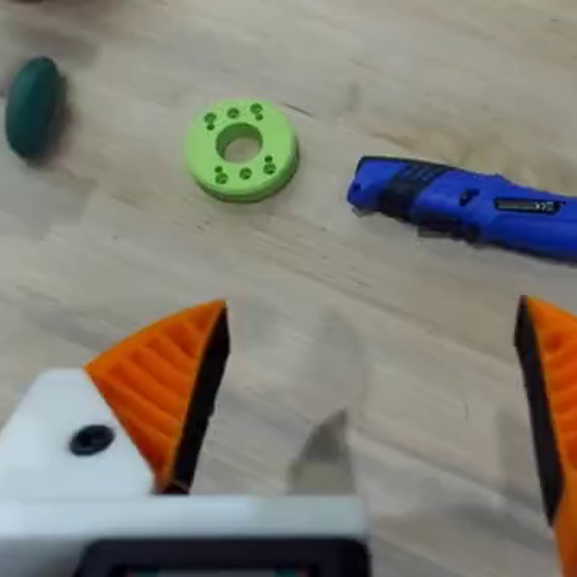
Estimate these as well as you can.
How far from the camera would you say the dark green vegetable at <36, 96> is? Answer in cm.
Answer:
47.9 centimeters
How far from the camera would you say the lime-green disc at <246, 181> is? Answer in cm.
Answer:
45.9 centimeters
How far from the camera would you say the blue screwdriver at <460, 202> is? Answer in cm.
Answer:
43.2 centimeters
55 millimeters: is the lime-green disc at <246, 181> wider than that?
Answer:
yes
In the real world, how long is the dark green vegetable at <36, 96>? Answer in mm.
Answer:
89 millimeters
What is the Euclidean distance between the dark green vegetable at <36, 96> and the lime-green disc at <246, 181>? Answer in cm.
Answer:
19.1 centimeters
